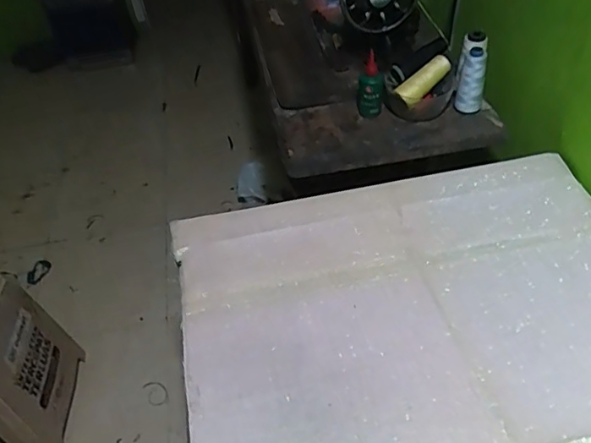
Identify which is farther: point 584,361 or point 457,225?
point 457,225

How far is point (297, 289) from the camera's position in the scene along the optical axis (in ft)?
2.33

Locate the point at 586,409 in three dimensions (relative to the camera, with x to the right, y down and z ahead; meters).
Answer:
(0.310, 0.201, 0.566)

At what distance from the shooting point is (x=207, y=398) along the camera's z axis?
2.007ft

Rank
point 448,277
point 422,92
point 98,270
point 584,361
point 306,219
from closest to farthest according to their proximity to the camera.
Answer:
point 584,361 < point 448,277 < point 306,219 < point 422,92 < point 98,270

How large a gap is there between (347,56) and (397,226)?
46.7 cm

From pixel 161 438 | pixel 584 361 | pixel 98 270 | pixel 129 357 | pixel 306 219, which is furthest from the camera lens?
pixel 98 270

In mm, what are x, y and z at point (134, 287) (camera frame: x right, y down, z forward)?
(-524, 217, 1759)

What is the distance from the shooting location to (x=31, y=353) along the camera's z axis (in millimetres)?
1271

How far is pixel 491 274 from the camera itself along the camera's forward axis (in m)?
0.70

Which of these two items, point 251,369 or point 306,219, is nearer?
point 251,369

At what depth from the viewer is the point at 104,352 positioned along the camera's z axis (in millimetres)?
1592

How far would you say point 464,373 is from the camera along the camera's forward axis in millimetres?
609

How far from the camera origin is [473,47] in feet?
2.96

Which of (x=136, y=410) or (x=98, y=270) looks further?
(x=98, y=270)

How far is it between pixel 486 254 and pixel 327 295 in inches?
8.93

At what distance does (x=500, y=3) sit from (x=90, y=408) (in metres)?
1.36

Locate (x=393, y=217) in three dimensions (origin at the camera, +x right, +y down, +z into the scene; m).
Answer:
(0.144, -0.006, 0.783)

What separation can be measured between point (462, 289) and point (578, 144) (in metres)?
0.33

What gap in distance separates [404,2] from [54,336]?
1194 millimetres

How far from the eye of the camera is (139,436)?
4.460 feet

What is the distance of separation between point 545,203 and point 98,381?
4.108 ft

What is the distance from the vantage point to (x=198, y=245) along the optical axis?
775 millimetres
